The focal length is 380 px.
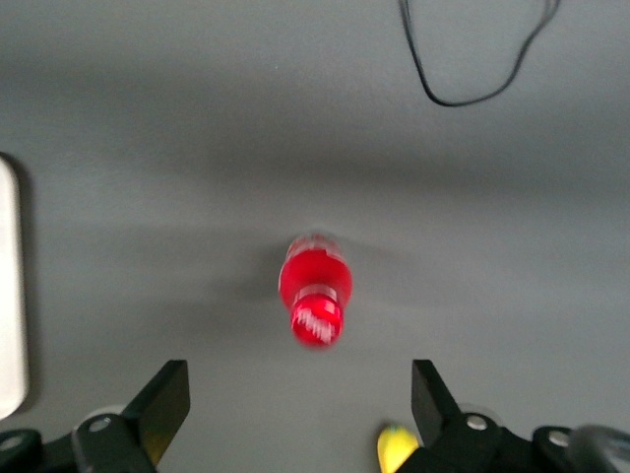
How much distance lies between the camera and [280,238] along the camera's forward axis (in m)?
0.37

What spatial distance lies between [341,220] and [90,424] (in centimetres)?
29.1

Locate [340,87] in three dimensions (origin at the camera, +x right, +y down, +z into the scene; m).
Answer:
(0.019, -0.140, 0.353)

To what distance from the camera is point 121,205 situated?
0.36 m

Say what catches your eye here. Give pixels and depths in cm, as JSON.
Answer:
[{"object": "coke bottle", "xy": [315, 292], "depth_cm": 20.1}, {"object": "tray", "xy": [8, 295], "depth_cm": 36.2}]

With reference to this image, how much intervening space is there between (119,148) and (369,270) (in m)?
0.26

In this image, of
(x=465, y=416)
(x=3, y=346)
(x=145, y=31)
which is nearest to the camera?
(x=465, y=416)

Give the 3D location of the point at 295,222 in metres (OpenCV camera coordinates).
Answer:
(-0.023, -0.014, 0.367)

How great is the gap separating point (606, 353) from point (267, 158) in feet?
1.34

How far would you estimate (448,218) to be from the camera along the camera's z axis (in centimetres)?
37.3

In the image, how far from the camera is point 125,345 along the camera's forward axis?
37.5 cm

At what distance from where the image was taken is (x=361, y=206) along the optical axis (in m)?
0.37

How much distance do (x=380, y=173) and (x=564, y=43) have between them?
0.21 m

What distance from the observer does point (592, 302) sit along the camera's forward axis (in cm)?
39.1

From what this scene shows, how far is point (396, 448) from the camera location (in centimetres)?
36.6

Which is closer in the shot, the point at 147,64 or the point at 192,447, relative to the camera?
the point at 147,64

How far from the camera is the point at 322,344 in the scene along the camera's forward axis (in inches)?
7.69

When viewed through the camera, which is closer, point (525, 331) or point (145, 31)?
point (145, 31)
